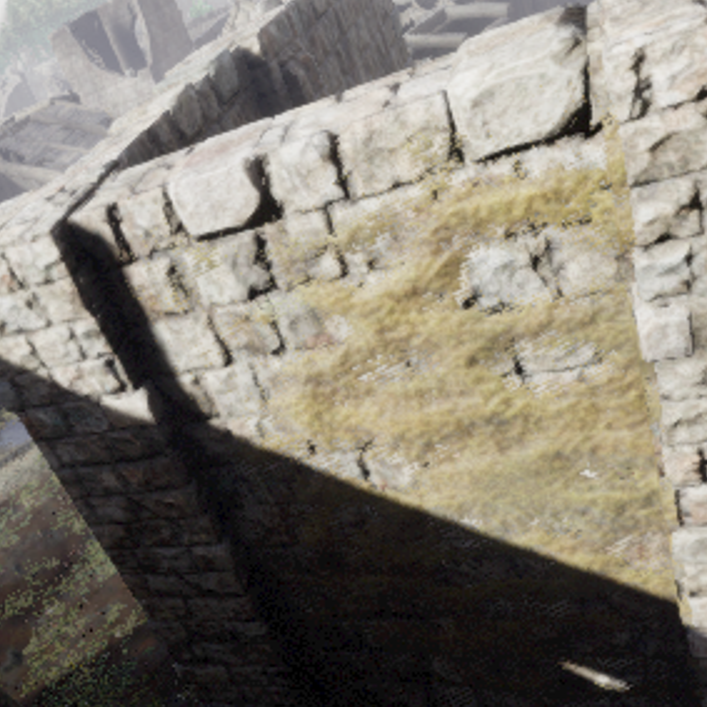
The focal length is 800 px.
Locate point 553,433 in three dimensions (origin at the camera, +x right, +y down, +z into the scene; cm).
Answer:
(127, 57, 572)

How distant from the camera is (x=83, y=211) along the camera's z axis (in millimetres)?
5577

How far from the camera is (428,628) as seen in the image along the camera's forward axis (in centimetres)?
707

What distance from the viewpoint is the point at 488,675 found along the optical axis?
733 centimetres

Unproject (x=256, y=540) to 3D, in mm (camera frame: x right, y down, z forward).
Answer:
(-889, 1684, 6998)

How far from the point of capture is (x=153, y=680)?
1212cm

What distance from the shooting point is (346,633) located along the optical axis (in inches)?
290

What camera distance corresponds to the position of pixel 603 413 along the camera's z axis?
18.3 ft

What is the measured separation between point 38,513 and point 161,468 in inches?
513

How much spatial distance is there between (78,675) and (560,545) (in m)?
10.1

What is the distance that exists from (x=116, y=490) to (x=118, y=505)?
0.60 feet

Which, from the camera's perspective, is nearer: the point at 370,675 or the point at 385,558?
the point at 385,558

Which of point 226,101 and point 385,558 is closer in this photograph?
point 385,558

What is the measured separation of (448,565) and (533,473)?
124cm

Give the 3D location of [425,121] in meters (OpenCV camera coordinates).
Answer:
(0.34, -1.25, 4.82)

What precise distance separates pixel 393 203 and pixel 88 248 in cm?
220

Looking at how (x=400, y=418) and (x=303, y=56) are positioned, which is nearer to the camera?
(x=400, y=418)

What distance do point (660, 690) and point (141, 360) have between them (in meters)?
5.01

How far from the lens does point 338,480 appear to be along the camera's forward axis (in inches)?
250

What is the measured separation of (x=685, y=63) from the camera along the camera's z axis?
13.7 ft

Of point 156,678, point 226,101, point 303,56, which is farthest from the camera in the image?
point 156,678

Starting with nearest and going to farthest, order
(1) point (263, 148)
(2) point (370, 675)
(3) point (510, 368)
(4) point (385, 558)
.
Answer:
(1) point (263, 148) → (3) point (510, 368) → (4) point (385, 558) → (2) point (370, 675)

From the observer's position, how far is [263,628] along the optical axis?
725 cm
